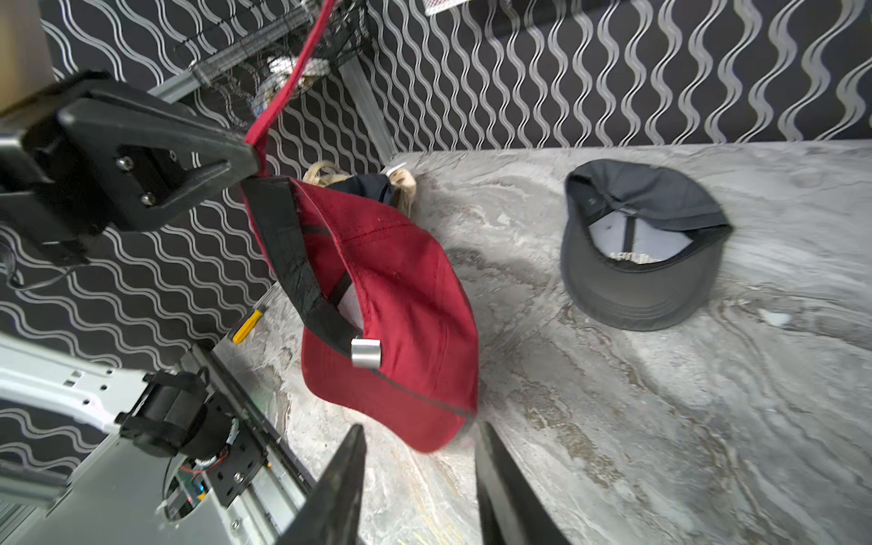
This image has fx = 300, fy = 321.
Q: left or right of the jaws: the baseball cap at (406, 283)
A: Left.
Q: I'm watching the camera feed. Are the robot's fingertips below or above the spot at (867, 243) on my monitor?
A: Below.
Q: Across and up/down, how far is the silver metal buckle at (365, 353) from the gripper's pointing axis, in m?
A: Left 0.046 metres, down 0.074 metres.
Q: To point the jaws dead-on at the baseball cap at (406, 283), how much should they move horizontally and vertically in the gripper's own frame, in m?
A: Left 0.016 metres, down 0.039 metres.
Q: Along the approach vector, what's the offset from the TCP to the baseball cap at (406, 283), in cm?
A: 16.2 centimetres.
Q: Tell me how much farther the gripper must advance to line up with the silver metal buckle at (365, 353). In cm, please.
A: 12.1 centimetres.
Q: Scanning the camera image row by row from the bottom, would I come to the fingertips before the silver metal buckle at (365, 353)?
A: Yes.
